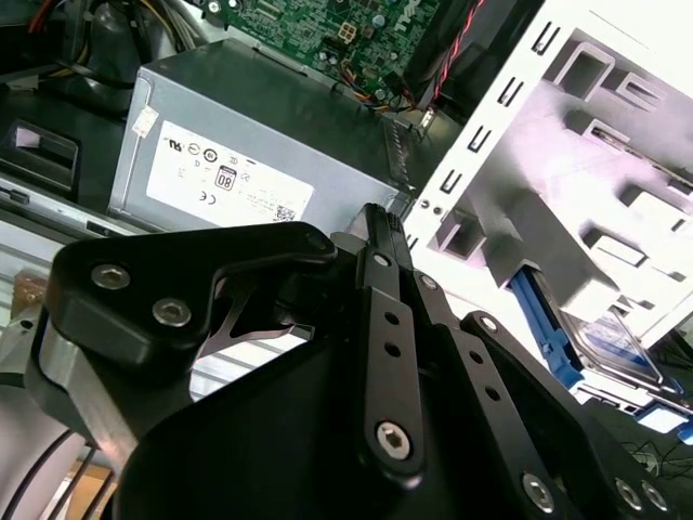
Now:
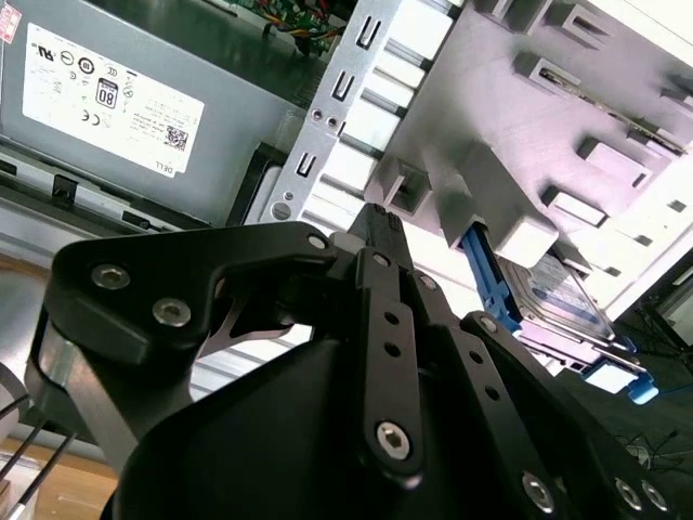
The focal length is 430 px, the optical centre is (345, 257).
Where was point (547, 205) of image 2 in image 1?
[590, 247]
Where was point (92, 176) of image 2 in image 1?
hidden
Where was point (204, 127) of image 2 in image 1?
[311, 207]
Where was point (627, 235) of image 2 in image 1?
[662, 271]
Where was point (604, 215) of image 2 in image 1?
[644, 255]
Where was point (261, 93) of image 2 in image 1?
[367, 179]
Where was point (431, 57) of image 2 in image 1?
hidden
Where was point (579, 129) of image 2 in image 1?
[623, 178]
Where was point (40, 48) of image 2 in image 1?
[171, 141]
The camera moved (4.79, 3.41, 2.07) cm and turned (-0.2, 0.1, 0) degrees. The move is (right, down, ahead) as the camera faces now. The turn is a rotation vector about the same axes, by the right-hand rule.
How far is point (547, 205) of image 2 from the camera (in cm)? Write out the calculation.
In image 1: (590, 247)
Lens distortion: small
With the camera's turn undone = (590, 247) rotated by (0.2, -0.1, 0) degrees = (589, 246)
Disparity in x = 589 − 547 = 42 px
Pixels from centre = 589 − 345 = 244 px
Depth = (focal length × move right − pixels from centre × move ahead) / disparity = (430 × 4.79 − 244 × 2.07) / 42 = (2059.7 − 505.08) / 42 = 1554.62 / 42 = 37.0 cm
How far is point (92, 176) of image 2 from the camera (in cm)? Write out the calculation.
In image 1: hidden, so can't triangulate
Depth by eye ≈ 21.3 cm
